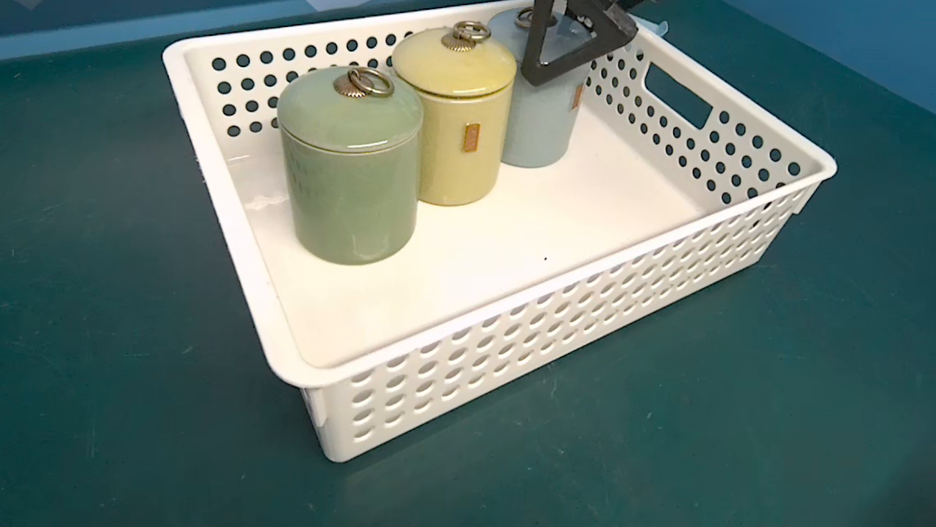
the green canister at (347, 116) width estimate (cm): 7.1
